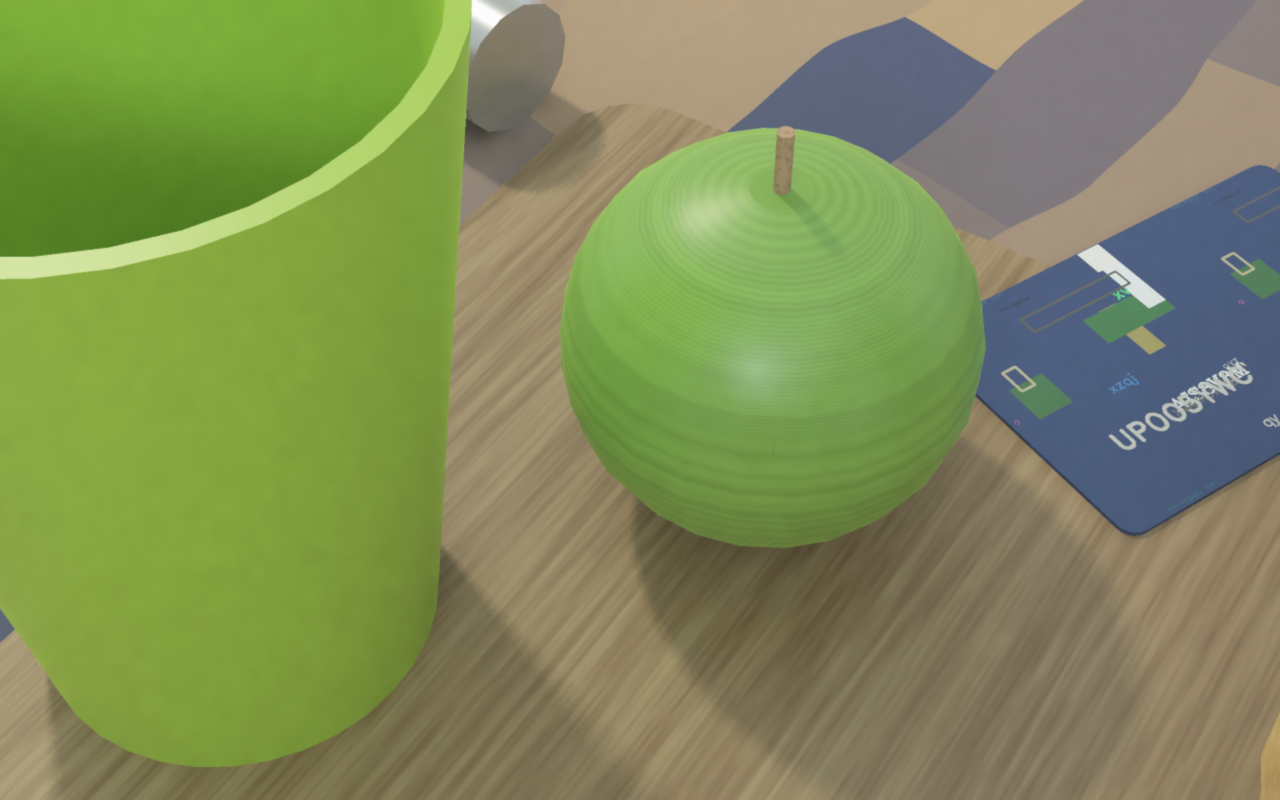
From where this photo was taken, how far away is the card near <1149, 355> in centimeters?

The camera is 30.9 centimeters from the card near <1149, 355>.

From where this photo was taken, how far away is the spot at pixel <233, 765> in centimeters?

The camera is 25.5 centimeters from the spot at pixel <233, 765>.

From where this photo was taken, how far away is the spot at pixel <693, 428> in centimeters?

The camera is 24.6 centimeters from the spot at pixel <693, 428>.

